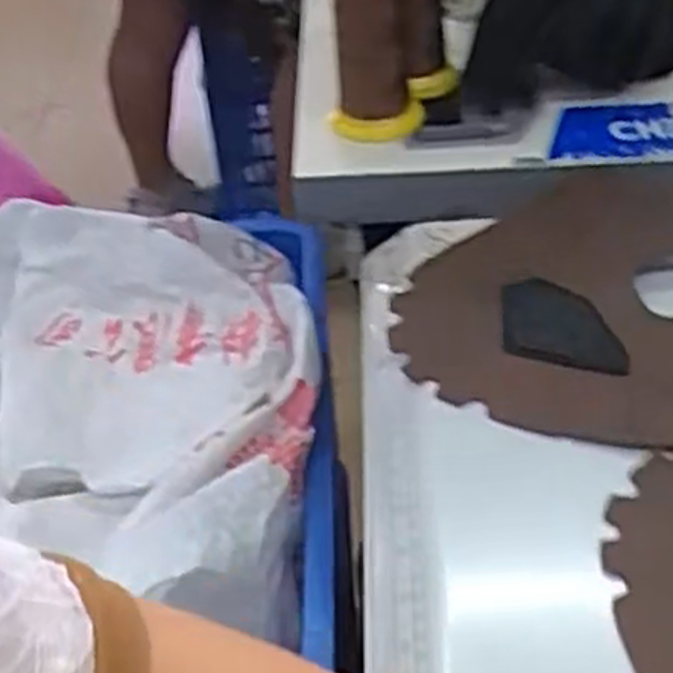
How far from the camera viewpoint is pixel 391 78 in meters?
0.69

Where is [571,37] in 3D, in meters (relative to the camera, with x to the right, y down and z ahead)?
(0.156, -0.198, 0.698)

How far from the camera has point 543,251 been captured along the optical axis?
0.59 m

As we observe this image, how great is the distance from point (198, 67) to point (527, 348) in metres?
1.15

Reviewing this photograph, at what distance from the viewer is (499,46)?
707 mm

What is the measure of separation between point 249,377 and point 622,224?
27.0 centimetres

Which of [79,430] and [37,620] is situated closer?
[37,620]

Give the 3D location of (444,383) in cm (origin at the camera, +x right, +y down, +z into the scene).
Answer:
(5.4, 2.4, 52.8)

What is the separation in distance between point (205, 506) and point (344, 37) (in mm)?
297

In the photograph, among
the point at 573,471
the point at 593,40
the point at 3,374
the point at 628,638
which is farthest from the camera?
the point at 3,374

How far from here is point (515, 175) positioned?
645mm

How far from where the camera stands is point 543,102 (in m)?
0.70

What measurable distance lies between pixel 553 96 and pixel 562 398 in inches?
10.79

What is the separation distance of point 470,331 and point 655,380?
9.8 centimetres

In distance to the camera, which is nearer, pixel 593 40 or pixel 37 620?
pixel 37 620

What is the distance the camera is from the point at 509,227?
0.62 meters

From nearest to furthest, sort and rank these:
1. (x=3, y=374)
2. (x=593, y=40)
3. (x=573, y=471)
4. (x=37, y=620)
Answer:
1. (x=37, y=620)
2. (x=573, y=471)
3. (x=593, y=40)
4. (x=3, y=374)

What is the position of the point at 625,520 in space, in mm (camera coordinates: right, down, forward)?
(128, 81, 454)

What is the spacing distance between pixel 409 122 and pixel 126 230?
0.27 metres

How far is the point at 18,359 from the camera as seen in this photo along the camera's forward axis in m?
0.82

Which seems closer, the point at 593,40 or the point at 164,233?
the point at 593,40

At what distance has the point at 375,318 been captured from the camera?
581 millimetres

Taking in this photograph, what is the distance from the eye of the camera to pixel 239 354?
75.5 centimetres
